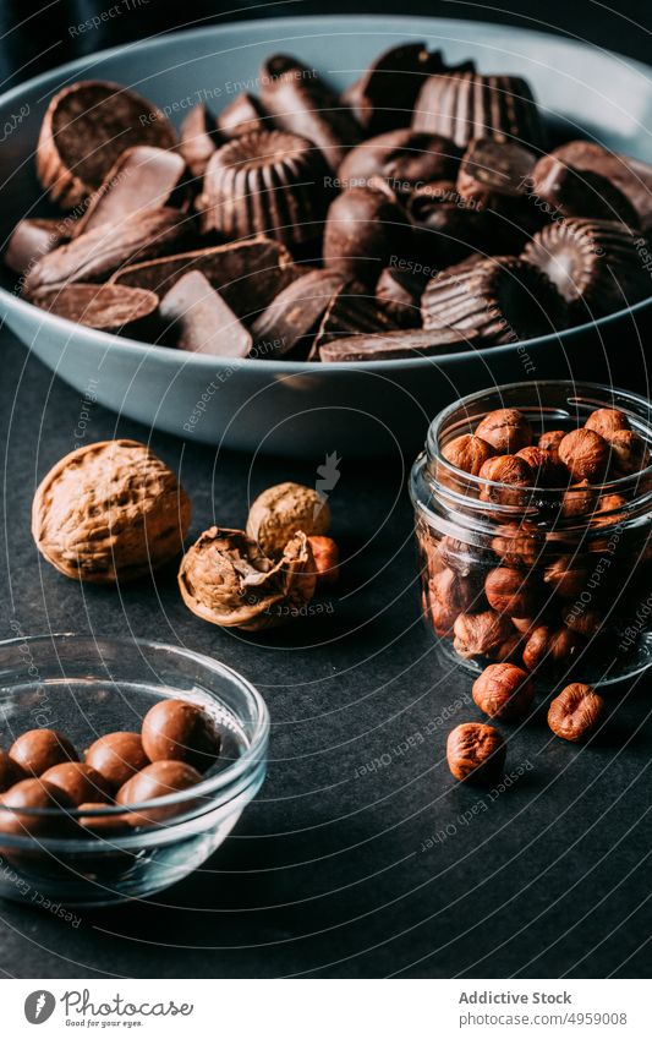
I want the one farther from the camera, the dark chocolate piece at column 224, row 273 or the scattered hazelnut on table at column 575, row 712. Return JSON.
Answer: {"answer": "dark chocolate piece"}
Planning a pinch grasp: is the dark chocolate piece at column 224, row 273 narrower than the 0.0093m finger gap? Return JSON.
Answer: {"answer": false}
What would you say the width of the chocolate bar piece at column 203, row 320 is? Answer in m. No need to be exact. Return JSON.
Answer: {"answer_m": 0.02}
